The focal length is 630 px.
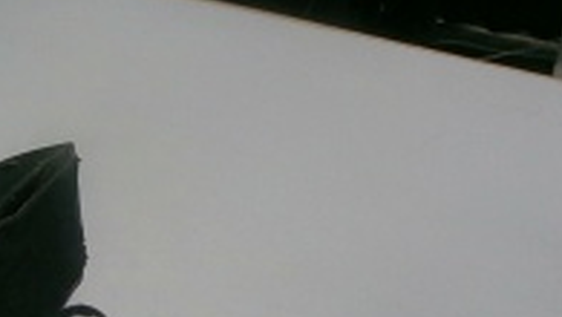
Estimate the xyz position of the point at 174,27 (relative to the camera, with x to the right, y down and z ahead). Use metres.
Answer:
(-0.093, -0.115, 0.546)

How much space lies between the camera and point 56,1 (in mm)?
605

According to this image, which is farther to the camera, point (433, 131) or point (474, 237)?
point (433, 131)

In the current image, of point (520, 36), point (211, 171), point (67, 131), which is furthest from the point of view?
point (520, 36)

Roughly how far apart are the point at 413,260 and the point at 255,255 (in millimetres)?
72

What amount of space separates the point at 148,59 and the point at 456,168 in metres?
0.253

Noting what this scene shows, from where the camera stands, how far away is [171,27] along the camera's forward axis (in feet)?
1.791

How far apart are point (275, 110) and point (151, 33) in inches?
6.97

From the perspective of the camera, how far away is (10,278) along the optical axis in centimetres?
7.3

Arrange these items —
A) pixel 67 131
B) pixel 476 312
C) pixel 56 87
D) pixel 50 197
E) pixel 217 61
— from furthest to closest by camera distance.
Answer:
1. pixel 217 61
2. pixel 56 87
3. pixel 67 131
4. pixel 476 312
5. pixel 50 197

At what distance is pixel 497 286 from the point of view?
0.893 feet

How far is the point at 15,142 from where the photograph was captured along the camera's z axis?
0.372 meters

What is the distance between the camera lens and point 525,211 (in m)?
0.319

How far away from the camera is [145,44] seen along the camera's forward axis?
510 mm

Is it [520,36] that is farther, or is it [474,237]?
[520,36]

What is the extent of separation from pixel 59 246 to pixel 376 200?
0.253 m

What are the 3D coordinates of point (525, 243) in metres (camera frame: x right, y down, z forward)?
(0.115, 0.040, 0.297)

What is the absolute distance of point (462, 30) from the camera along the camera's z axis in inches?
75.23

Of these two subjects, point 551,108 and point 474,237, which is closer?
point 474,237

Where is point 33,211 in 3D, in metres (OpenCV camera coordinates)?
(-0.031, 0.007, 0.078)

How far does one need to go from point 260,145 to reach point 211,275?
0.376 ft

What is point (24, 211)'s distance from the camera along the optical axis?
0.076 meters

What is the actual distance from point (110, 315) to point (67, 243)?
178 millimetres
